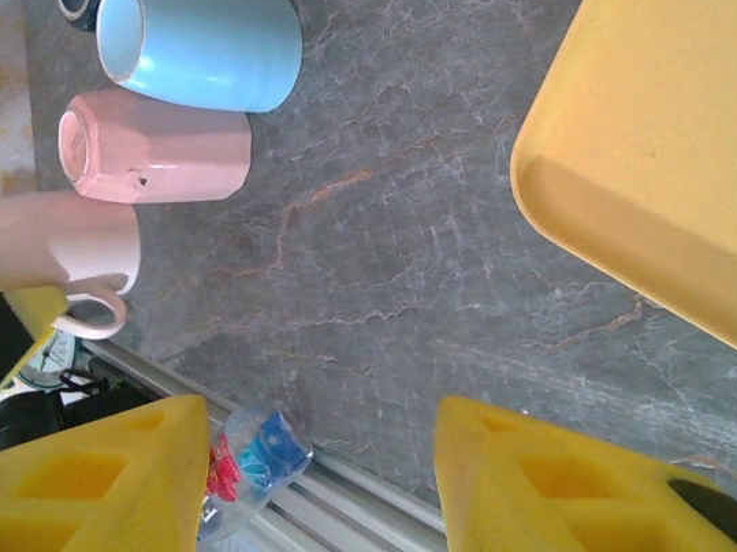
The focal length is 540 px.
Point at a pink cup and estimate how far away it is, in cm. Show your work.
Pixel: (159, 149)
Opposite edges: (57, 139), (250, 161)
Span in pixels = √((250 − 57)² + (161 − 139)²) = 194 px
Actual span ≈ 12.7 cm
Distance = focal length × actual span ÷ span in pixels = 540 × 12.7 ÷ 194 = 35.4 cm
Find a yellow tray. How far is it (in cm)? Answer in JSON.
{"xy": [644, 142], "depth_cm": 21.2}
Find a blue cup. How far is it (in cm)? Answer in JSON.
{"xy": [200, 43], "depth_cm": 29.5}
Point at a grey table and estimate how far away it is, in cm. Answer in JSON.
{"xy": [398, 197], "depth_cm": 30.3}
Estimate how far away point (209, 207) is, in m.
0.43
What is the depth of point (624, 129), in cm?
21.6
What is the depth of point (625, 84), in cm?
21.4
